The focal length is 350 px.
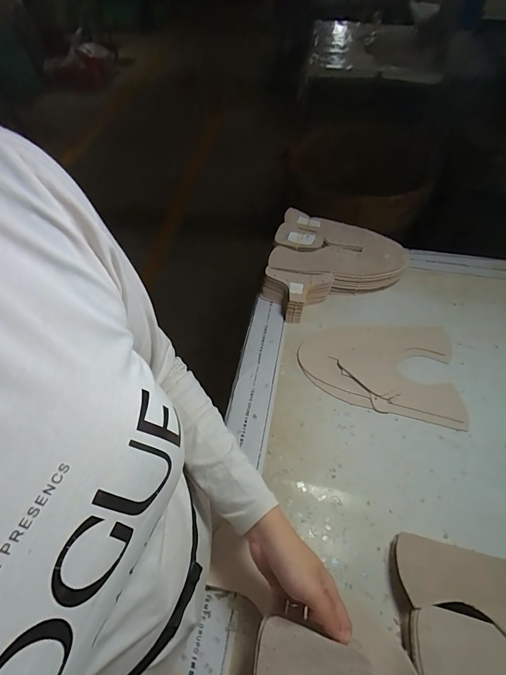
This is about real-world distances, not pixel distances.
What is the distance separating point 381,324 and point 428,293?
0.135 meters

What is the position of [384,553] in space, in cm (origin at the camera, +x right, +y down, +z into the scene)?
(16.3, 26.8, 41.1)

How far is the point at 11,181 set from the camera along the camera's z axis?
0.175 m

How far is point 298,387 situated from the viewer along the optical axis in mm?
565

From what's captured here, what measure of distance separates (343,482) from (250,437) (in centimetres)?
14.5

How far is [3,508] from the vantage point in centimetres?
14.3

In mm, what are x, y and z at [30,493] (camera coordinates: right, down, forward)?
(-98, 69, 151)

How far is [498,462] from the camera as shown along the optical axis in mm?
484

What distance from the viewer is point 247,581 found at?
0.388 meters

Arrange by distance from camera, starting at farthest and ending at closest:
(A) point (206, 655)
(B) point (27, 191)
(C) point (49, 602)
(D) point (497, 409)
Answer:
(D) point (497, 409) > (A) point (206, 655) > (B) point (27, 191) > (C) point (49, 602)

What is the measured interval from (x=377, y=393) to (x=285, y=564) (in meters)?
0.321

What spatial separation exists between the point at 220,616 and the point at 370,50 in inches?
96.54

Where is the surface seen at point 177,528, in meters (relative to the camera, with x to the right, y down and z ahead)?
(-0.065, 0.166, 0.291)

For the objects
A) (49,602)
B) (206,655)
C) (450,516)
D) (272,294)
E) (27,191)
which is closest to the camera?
(49,602)

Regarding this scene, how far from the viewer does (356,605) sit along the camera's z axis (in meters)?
0.381

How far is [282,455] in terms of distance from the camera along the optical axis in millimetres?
486

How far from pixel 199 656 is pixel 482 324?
0.674 meters

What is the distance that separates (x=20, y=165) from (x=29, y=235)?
3.6cm

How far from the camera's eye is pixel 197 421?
376 mm

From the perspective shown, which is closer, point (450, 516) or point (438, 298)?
point (450, 516)

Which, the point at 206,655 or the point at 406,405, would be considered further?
the point at 406,405

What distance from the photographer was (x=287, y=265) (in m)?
0.672

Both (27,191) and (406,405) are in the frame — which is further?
(406,405)
